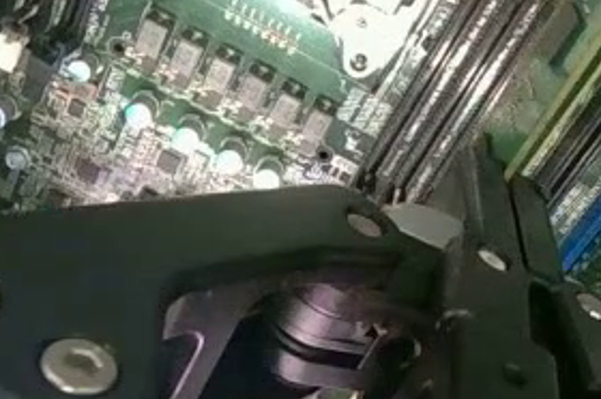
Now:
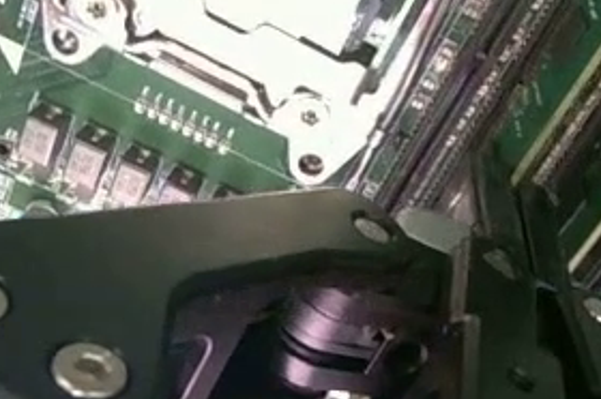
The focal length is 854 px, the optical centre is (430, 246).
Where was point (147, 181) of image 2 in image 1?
[232, 72]
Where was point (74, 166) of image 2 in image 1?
[177, 59]
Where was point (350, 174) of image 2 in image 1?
[389, 70]
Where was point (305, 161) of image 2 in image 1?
[354, 60]
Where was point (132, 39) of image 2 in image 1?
out of view
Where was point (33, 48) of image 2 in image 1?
out of view
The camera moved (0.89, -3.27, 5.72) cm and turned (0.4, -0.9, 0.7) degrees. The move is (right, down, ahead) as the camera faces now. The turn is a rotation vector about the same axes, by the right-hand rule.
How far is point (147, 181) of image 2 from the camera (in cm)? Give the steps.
Same point in image 1: (232, 72)
Lens distortion: small
With the camera's turn undone = (232, 72) rotated by (-0.4, 0.9, -0.7) degrees = (244, 81)
Disparity in y = 81 - 181 = -100 px
Pixels from centre = 81 - 246 = -165 px
Depth = (focal length × move down - pixels from centre × move ahead) / disparity = (854 × (-3.27) - (-165) × 5.72) / (-100) = (-2792.58 - (-943.8)) / (-100) = -1848.78 / (-100) = 18.5 cm
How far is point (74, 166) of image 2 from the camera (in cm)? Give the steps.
Same point in image 1: (177, 59)
Lens distortion: small
With the camera's turn undone = (177, 59) rotated by (-0.4, 0.9, -0.7) degrees = (190, 69)
Disparity in x = 190 - 74 = 116 px
Pixels from centre = 190 - 430 = -240 px
Depth = (focal length × move right - pixels from centre × move ahead) / disparity = (854 × 0.89 - (-240) × 5.72) / 116 = (760.06 - (-1372.8)) / 116 = 2132.86 / 116 = 18.4 cm
